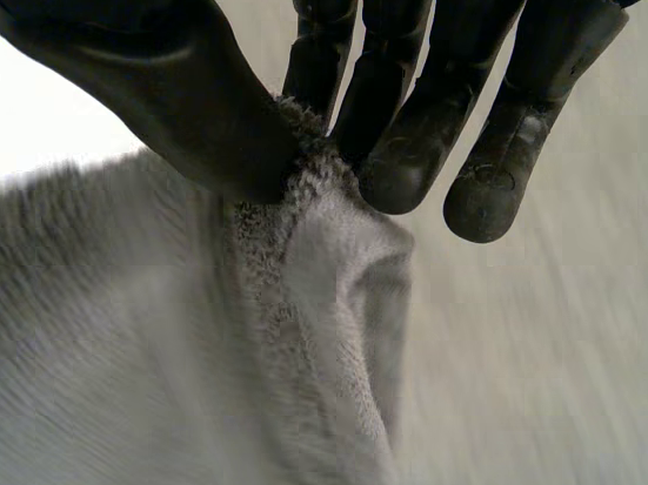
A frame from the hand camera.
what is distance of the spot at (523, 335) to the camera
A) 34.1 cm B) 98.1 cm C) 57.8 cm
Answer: C
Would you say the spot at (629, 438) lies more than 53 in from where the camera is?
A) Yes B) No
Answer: B
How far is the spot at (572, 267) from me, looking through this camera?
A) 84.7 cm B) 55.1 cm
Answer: B
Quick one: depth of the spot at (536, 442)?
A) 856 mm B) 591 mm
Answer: B
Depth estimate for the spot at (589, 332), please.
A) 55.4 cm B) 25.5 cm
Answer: A
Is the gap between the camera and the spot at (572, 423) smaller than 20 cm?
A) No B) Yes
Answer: A
